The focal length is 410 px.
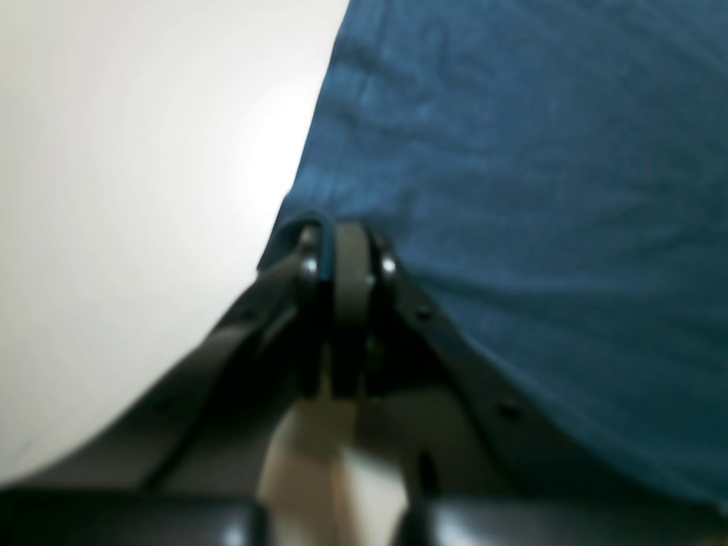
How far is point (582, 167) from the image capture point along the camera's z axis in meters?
0.195

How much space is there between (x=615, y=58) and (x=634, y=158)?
2.15 inches

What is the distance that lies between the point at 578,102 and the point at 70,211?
0.235 meters

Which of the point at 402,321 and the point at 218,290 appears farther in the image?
the point at 218,290

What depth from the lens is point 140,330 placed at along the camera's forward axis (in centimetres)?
15.9

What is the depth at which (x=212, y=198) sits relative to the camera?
176mm

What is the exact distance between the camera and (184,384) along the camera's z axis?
63 millimetres

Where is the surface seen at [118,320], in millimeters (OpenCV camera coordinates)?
(-99, 19, 158)

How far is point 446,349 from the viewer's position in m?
0.078

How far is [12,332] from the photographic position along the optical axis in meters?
0.151

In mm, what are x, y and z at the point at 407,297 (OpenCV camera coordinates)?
(10, 6, 93)

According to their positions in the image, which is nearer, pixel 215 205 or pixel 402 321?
pixel 402 321

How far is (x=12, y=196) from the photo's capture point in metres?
0.161

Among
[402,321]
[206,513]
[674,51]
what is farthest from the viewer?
[674,51]

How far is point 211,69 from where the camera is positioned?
19.0cm

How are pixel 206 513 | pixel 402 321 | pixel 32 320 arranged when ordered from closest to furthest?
pixel 206 513
pixel 402 321
pixel 32 320

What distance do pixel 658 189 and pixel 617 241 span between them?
0.036m

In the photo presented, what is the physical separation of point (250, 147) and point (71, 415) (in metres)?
0.131

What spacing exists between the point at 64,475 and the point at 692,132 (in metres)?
0.266

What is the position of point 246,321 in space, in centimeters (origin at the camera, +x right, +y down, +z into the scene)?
(-2.4, 1.0, 8.0)

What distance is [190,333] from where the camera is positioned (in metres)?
0.162

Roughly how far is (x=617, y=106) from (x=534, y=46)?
0.162ft
